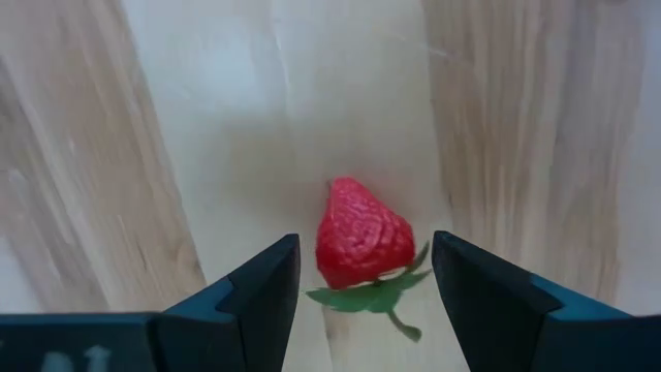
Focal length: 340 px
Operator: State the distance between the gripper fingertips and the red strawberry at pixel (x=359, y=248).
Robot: 0.6 inches in a straight line.
